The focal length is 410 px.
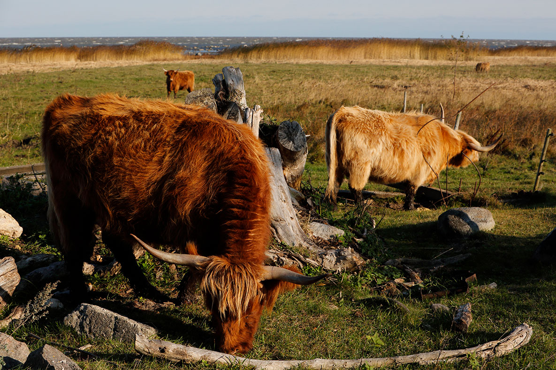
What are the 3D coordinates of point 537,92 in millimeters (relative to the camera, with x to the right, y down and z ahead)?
(11133, -3976, 17547)

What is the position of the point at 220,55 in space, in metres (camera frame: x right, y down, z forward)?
(-5.65, -12.65, 40.03)

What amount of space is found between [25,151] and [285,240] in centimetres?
820

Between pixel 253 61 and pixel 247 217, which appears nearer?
pixel 247 217

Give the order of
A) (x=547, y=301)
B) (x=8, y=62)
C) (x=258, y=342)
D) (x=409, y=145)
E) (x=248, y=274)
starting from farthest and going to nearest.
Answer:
(x=8, y=62) > (x=409, y=145) > (x=547, y=301) > (x=258, y=342) > (x=248, y=274)

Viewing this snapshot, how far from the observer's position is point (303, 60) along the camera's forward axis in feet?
119

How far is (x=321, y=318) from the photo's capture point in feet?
13.3

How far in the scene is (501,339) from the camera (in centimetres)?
346

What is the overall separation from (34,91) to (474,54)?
36503mm

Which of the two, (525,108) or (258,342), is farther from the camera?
(525,108)

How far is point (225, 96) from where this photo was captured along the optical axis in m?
6.84

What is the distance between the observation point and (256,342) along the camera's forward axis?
354cm

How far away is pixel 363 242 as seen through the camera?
18.7 ft

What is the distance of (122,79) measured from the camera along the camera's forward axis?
2180cm

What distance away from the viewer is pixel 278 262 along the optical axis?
15.3ft

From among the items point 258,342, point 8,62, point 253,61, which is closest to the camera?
point 258,342

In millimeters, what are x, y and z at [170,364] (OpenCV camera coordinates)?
(-797, 1325, 3020)

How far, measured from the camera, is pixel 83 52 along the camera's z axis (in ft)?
114

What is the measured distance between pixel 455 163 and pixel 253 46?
115ft

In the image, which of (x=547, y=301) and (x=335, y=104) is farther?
(x=335, y=104)

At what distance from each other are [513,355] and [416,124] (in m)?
5.40

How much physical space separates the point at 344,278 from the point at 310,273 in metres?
0.41

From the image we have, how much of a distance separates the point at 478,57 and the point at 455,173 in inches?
1345
